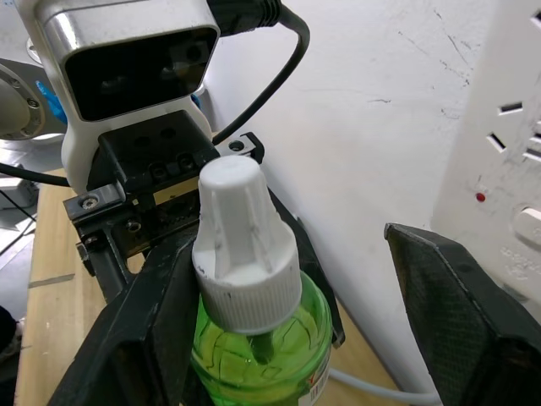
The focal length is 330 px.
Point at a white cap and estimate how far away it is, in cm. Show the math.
Position in the image: (245, 255)
Opposite edges: (220, 158), (264, 331)
Span in the image = √((264 - 220)² + (331 - 158)²) = 179 px
Real span ≈ 4.4 cm
Depth = focal length × real span / span in the image = 330 × 4.4 / 179 = 8.1 cm
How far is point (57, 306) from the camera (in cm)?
34.6
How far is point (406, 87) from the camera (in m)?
0.216
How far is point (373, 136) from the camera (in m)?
0.262
